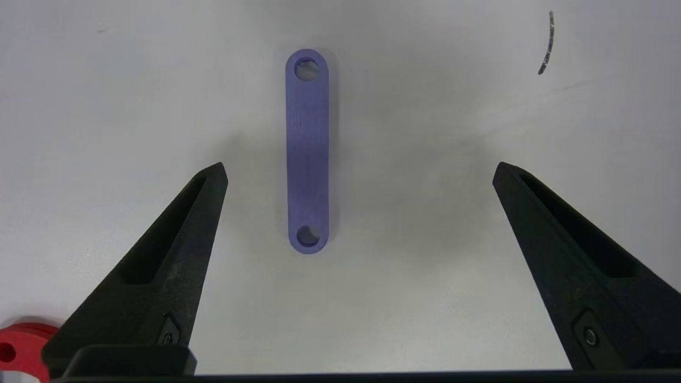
Tell me the distance from the camera to the point at (534, 31).
15.2 centimetres
Give me the range from the camera to the purple bar at (308, 151).
14.8 centimetres
What's the straight distance from the point at (275, 98) over to the purple bar at (308, 151)?
3.0 centimetres
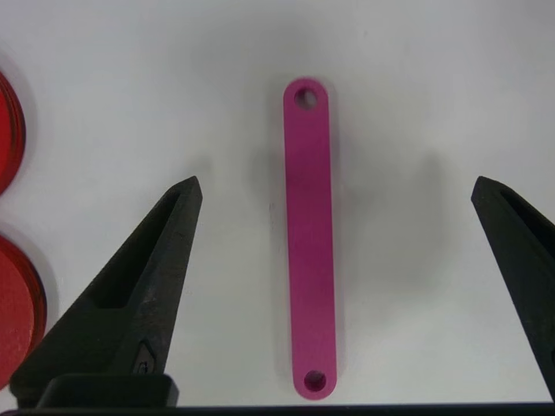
Tell me the distance from the camera to the pink bar at (308, 237).
14.8 centimetres
Give me the range from the camera to the point at (380, 26).
15.0 centimetres
What's the straight distance from the pink bar at (308, 237) over to the point at (295, 36)?
8.2 centimetres
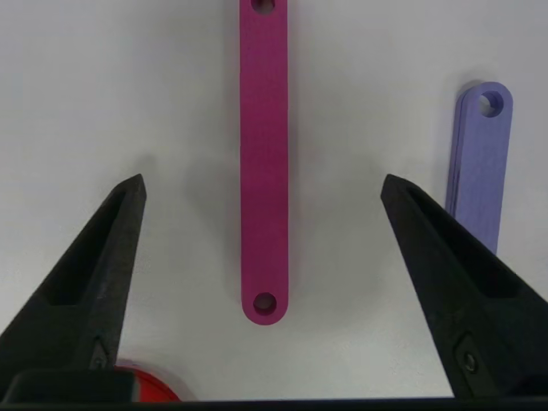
Tell me the distance from the camera to the pink bar at (264, 170).
13.9 centimetres
Give me the range from the camera to the point at (154, 277).
14.7 centimetres
What's the straight distance from the pink bar at (264, 170) over to the point at (254, 301)?
5.0 centimetres
